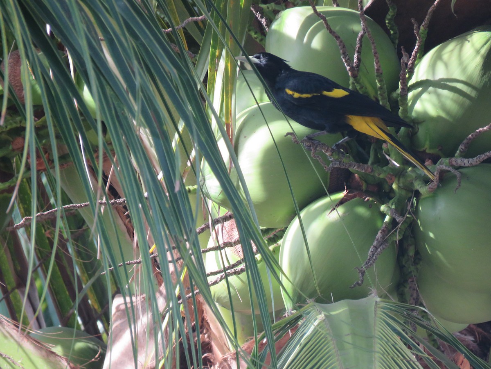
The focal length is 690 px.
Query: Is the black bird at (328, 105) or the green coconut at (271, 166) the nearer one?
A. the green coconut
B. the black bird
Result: A.
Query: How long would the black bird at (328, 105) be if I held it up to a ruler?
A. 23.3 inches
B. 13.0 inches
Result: B.
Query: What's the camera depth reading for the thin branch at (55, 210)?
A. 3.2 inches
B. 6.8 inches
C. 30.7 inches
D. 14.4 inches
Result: C.
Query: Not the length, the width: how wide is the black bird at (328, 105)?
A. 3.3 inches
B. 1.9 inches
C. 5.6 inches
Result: A.
